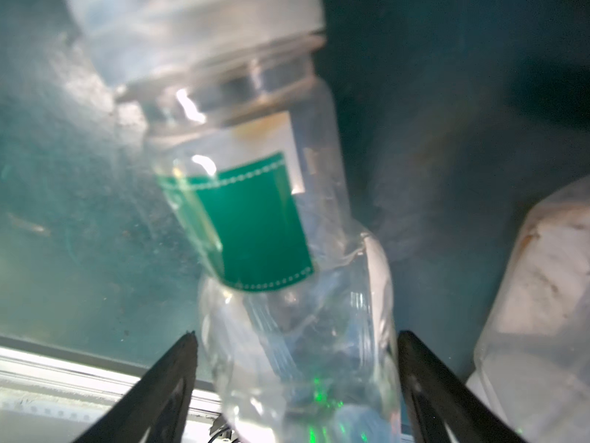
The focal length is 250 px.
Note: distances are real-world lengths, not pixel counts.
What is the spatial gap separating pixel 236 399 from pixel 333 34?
112mm

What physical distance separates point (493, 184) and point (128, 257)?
0.504 feet

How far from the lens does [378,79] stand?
0.068 meters

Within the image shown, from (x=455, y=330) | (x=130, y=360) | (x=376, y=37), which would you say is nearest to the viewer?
(x=376, y=37)

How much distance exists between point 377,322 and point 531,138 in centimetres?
7.4

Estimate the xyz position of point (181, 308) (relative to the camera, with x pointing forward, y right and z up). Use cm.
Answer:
(14.3, -6.4, -4.5)

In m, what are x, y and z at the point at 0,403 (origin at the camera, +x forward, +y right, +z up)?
(0.240, -0.274, -0.158)

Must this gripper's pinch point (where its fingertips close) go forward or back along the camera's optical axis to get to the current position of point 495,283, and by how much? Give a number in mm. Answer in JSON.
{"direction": "forward", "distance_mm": 29}

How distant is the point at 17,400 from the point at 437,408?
351 mm

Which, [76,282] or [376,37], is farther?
[76,282]

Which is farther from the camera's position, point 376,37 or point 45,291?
point 45,291

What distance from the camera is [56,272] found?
12.3cm

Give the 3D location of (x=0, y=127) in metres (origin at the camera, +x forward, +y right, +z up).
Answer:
(0.077, -0.095, 0.028)

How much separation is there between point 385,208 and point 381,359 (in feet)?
0.162

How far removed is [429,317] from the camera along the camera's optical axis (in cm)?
14.6

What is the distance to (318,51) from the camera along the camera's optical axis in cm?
6.4

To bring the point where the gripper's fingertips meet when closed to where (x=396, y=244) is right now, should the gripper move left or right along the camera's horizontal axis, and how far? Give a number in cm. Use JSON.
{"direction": "right", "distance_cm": 4.6}

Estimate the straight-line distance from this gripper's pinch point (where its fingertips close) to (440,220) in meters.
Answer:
0.075

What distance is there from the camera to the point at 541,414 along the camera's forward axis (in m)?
0.097

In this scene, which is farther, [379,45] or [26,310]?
[26,310]

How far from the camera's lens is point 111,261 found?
0.386ft

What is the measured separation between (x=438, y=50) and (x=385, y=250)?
0.237 feet

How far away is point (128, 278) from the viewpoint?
0.412ft

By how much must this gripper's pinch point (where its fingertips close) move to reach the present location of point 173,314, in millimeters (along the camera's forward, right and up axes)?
(49, -68, -6)

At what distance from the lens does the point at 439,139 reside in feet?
0.261

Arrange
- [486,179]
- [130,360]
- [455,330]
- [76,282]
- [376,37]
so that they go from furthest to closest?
1. [130,360]
2. [455,330]
3. [76,282]
4. [486,179]
5. [376,37]

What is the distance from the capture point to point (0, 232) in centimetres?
10.6
